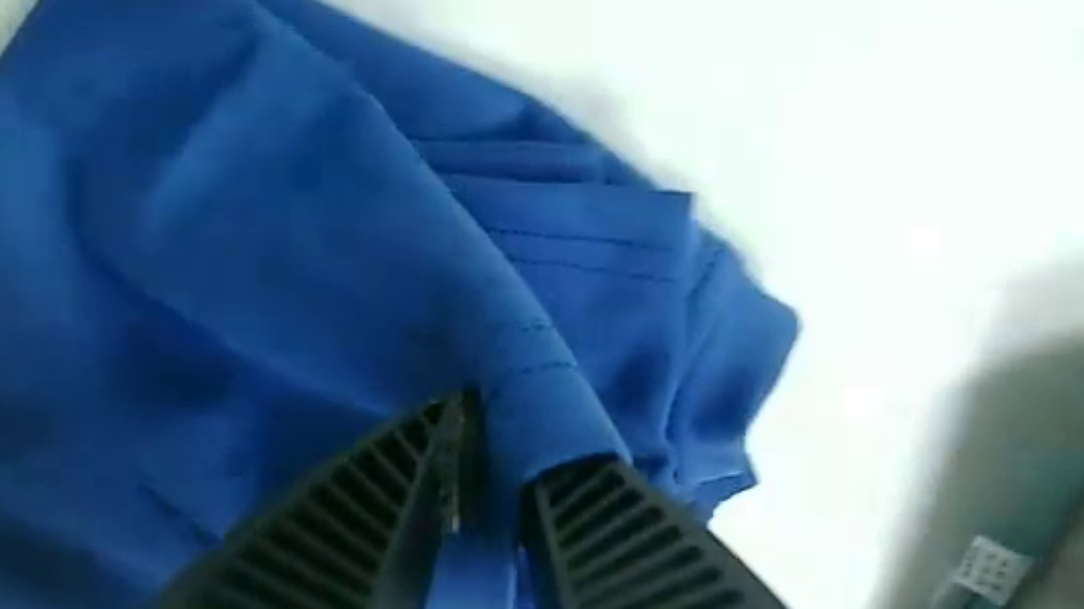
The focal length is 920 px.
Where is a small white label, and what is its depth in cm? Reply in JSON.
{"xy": [991, 573], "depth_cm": 22.1}
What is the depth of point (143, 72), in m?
0.184
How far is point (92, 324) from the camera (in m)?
0.188
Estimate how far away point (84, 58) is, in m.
0.185
